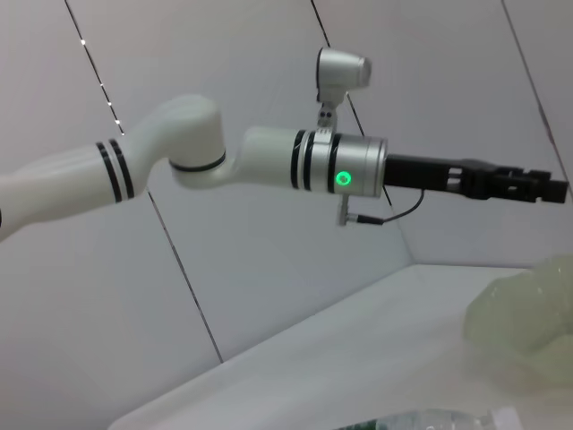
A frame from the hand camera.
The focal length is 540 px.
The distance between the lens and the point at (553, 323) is 53.6cm.
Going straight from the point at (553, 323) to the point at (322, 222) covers 51.0cm.
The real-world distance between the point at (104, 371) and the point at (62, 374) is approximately 6.2cm.
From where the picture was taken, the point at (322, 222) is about 99.5cm away.
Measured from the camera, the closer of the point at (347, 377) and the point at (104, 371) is the point at (347, 377).
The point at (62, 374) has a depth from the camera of 85.4cm.
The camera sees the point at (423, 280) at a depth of 92.0cm.
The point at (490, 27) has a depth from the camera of 67.2cm.
